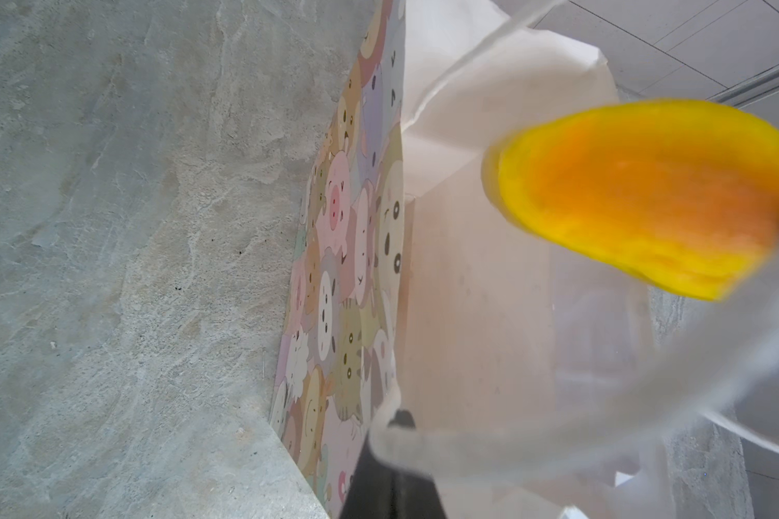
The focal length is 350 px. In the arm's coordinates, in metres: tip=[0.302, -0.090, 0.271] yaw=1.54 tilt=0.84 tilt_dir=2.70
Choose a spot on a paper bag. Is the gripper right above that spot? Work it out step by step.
Paper bag: pixel (398, 237)
Going straight down, the gripper lands at: (344, 404)
Gap right in the picture ≈ -0.001 m
Gap up in the picture ≈ 0.047 m
Picture right, in the arm's axes = (cos(yaw), sin(yaw)) = (cos(1.54), sin(1.54)) = (0.031, 1.000)
Picture up, in the arm's axes = (-sin(yaw), cos(yaw)) = (-1.000, 0.031)
Move = gap right × picture right + gap up × picture up = -0.001 × (0.031, 1.000) + 0.047 × (-1.000, 0.031) = (-0.047, 0.000) m
Target = tip + move = (0.302, -0.090) + (-0.047, 0.000) = (0.255, -0.090) m
Length of the move = √((-0.047)² + 0.000²) = 0.047 m
Lined up (within 0.02 m)? 0.047 ≥ 0.02, so no
